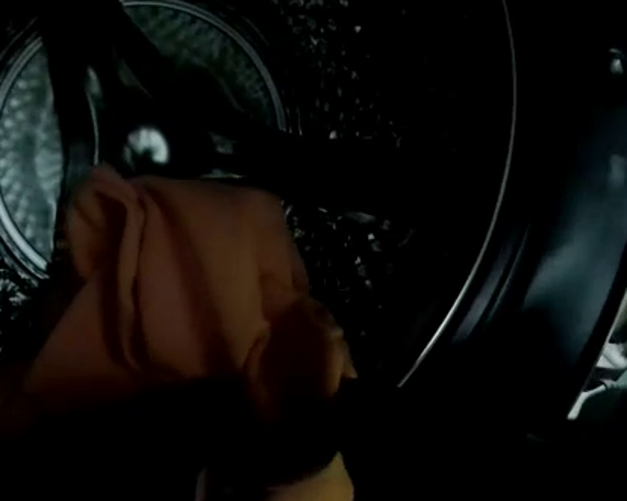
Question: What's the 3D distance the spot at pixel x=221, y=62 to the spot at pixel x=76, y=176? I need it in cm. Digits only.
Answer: 27.8

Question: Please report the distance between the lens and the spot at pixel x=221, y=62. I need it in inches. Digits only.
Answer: 11.7

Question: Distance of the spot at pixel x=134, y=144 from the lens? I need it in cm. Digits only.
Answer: 26.9

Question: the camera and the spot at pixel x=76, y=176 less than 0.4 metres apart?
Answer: Yes.

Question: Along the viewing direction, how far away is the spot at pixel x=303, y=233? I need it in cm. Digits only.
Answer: 34.9

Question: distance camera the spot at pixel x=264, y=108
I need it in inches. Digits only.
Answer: 14.4

